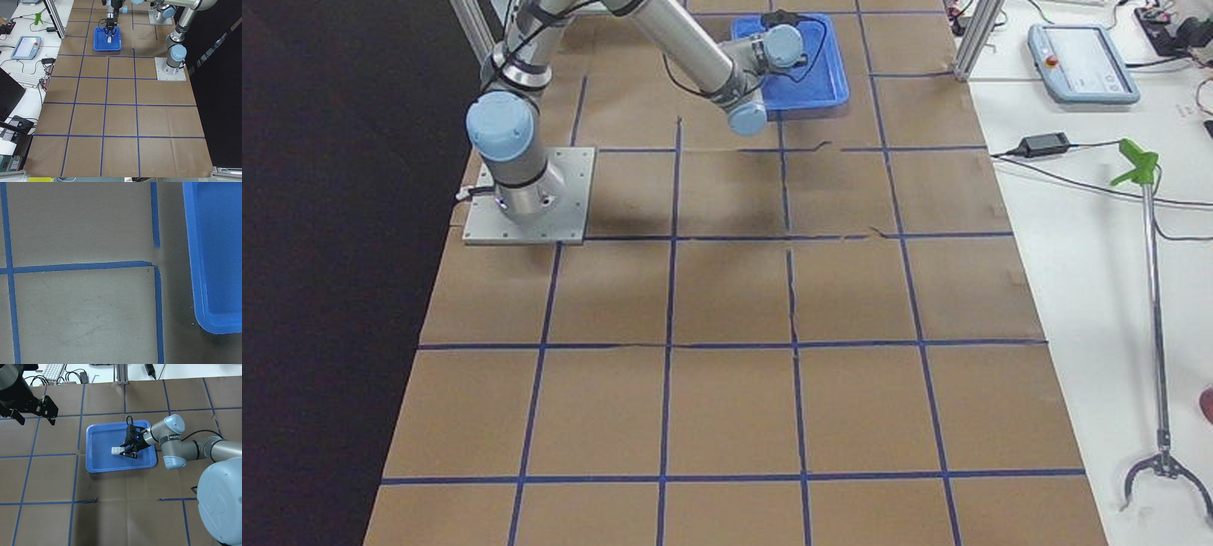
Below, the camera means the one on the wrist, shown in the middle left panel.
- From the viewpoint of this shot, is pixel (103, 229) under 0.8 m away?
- yes
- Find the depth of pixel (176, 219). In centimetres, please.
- Roughly 50.1 cm from the viewpoint.
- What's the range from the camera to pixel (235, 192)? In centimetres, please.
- Pixel (235, 192) sits about 48.8 cm away.
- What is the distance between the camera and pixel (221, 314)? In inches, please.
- Estimated at 19.7 in.
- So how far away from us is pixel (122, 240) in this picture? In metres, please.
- It's about 0.512 m away.
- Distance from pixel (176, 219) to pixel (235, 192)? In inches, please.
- Approximately 4.0 in.
